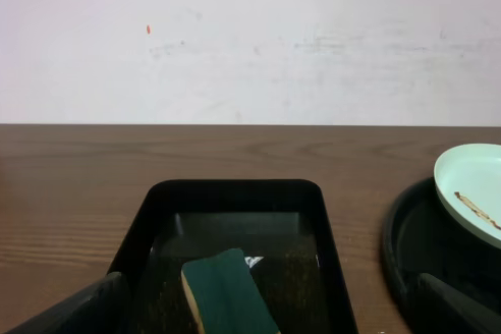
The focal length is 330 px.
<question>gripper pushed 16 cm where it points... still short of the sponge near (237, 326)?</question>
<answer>No.</answer>
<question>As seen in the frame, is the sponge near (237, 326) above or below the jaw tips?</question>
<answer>Below.</answer>
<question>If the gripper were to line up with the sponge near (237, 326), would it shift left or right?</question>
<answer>Left.</answer>
